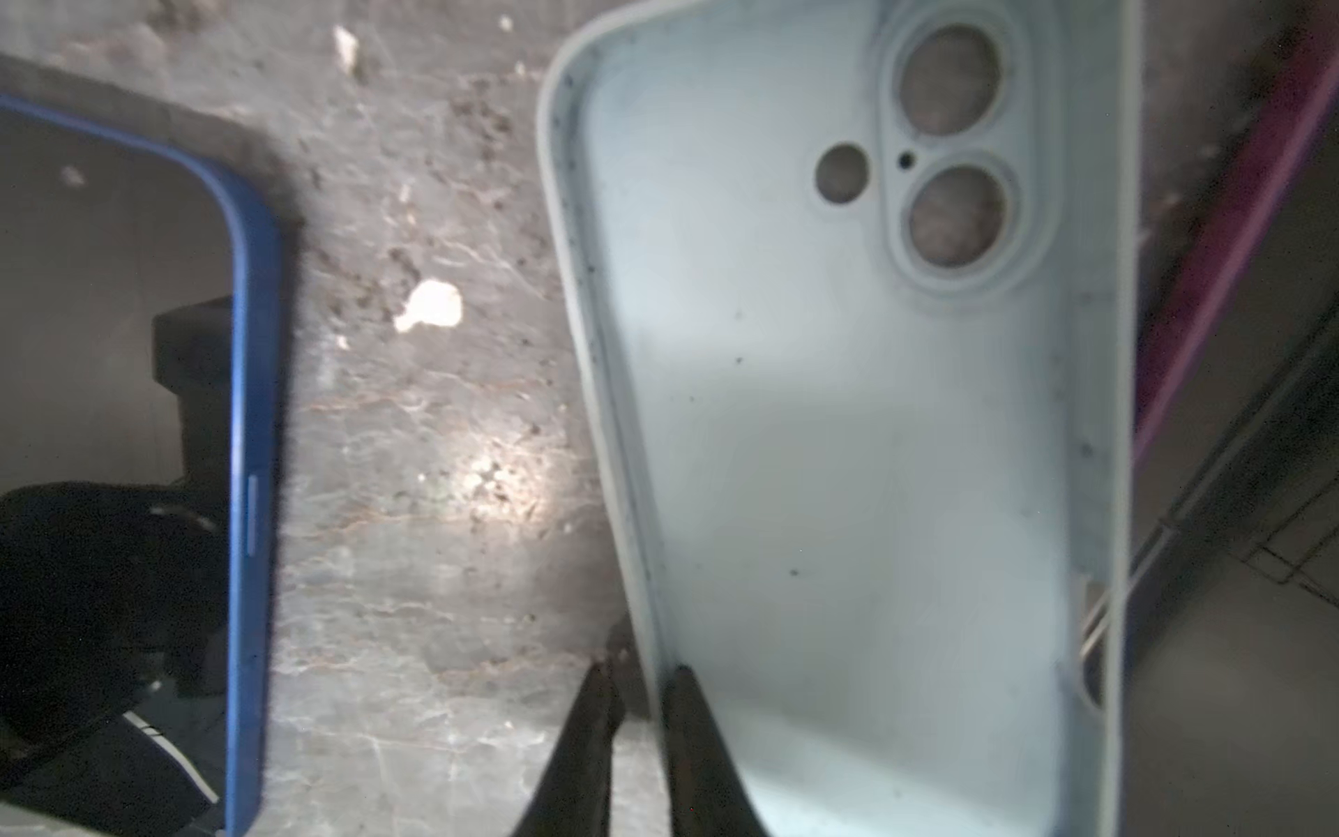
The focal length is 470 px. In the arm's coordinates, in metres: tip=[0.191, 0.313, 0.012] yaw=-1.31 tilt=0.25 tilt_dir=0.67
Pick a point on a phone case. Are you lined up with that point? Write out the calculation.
Phone case: at (869, 434)
Spot straight below the gripper: (637, 674)
Offset right in the image ~ 0.039 m
Offset up in the image ~ 0.051 m
Image right, in the arm's axes = (cos(yaw), sin(yaw)) = (cos(-1.31), sin(-1.31)) = (0.258, -0.966)
Image up, in the arm's axes = (-sin(yaw), cos(yaw)) = (0.966, 0.258)
Move = offset right * image right + offset up * image up = 0.039 * (0.258, -0.966) + 0.051 * (0.966, 0.258) = (0.059, -0.025) m
Target = tip + move = (0.191, 0.313) + (0.059, -0.025) = (0.250, 0.288) m
Length of the move = sqrt(0.059**2 + (-0.025)**2) = 0.064 m
Lined up (within 0.02 m)? 0.064 >= 0.02, so no
